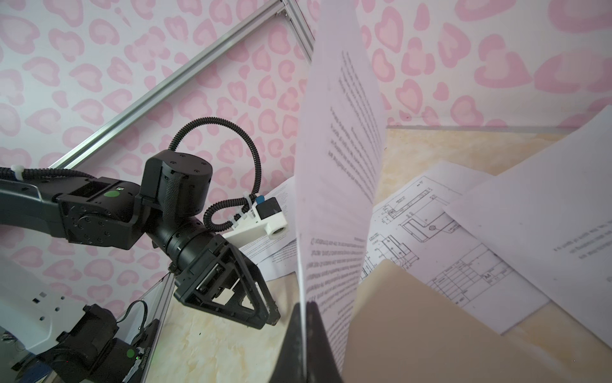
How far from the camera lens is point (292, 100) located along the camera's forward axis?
70.2 centimetres

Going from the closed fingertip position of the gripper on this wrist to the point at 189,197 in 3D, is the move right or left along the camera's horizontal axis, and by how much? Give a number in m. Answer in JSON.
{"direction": "left", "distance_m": 0.139}

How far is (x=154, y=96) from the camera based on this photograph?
560 millimetres

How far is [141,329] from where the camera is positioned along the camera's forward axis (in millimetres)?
491

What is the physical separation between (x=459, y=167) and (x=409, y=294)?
0.201 meters

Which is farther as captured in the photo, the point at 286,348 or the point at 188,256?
the point at 188,256

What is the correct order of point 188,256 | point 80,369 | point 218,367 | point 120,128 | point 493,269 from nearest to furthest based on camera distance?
1. point 493,269
2. point 188,256
3. point 218,367
4. point 80,369
5. point 120,128

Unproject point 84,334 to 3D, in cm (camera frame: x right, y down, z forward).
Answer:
(-37.1, 22.3, 36.2)

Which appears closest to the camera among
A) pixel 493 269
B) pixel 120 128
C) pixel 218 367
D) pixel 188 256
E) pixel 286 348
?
pixel 286 348

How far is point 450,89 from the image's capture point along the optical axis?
15.31 inches

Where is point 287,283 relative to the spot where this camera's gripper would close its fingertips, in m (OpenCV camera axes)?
(-0.027, 0.090, 0.259)

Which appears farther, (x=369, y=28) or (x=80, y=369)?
(x=369, y=28)

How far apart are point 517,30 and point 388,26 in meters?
0.211

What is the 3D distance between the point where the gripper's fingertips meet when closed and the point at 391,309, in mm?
180

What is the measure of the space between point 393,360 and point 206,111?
26.92 inches

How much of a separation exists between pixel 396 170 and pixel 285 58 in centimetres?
49.5

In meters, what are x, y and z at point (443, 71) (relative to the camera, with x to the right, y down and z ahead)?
(0.248, -0.203, 0.382)

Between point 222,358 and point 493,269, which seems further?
point 222,358

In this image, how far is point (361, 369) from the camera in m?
0.207

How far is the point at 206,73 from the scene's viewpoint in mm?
610

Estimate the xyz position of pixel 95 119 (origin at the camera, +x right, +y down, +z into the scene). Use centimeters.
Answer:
(-54.6, -17.8, 55.9)

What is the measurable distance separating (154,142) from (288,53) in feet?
1.530

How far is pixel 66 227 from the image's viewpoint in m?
0.244

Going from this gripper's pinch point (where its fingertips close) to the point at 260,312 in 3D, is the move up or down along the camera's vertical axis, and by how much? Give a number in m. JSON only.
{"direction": "down", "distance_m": 0.061}

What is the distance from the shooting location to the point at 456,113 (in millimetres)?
408

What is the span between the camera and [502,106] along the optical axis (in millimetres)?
337

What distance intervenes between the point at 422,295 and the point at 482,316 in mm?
49
